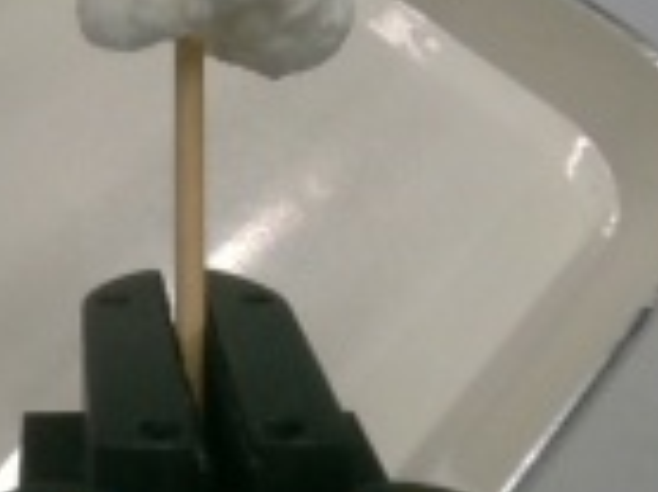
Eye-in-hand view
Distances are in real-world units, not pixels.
The distance from the spot at pixel <149, 96> to the spot at pixel <82, 276> is 39 mm.
Comparing the spot at pixel <655, 40> and the spot at pixel <54, 262>, the smaller distance from the camera belongs to the spot at pixel <54, 262>.
The range from the camera to the spot at pixel <390, 423> is 164 mm.
Relative to the camera, the spot at pixel <570, 432> sits at a depth of 175 mm.
